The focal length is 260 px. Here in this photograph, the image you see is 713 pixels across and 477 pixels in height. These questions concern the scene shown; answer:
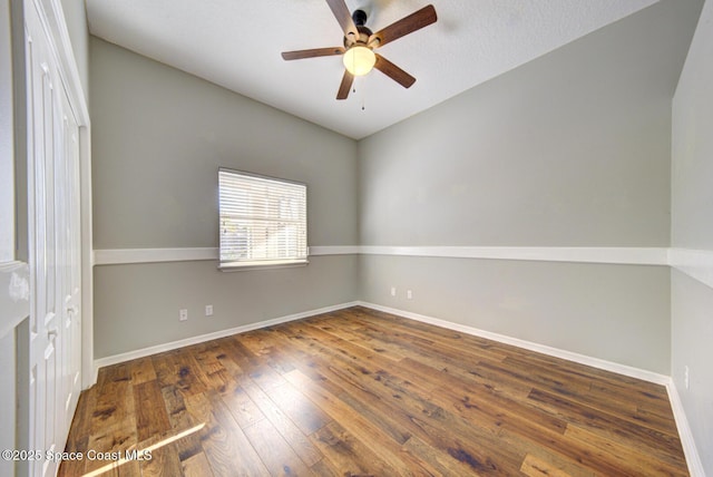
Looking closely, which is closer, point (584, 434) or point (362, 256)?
point (584, 434)

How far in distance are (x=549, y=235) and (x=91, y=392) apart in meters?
3.97

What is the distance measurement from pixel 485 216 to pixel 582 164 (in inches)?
36.3

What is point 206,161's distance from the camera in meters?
2.82

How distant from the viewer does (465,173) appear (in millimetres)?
3059

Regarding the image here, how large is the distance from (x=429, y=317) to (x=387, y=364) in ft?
4.31

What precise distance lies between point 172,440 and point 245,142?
2.87 m

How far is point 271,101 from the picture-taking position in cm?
325

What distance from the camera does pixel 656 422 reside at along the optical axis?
5.11 feet

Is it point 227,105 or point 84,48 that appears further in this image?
point 227,105

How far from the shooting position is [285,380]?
2.04 meters

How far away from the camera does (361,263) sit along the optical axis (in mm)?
4344

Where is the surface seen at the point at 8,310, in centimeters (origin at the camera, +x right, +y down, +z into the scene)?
(-70, 15, 52)

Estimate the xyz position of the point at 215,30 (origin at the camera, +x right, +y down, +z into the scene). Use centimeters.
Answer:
(-119, -175, 218)

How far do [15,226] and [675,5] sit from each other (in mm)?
3797

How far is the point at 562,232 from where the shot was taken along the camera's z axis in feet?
7.84

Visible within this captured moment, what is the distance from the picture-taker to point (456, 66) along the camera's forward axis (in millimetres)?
2609

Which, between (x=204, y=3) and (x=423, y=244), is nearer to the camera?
(x=204, y=3)

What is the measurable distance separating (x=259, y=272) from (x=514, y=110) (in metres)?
3.38

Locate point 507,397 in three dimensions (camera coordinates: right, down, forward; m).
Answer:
(1.06, 1.11, 1.81)

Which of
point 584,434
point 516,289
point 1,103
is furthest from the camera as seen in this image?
point 516,289

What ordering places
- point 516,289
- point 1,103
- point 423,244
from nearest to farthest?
point 1,103, point 516,289, point 423,244

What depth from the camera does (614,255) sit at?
6.98 ft
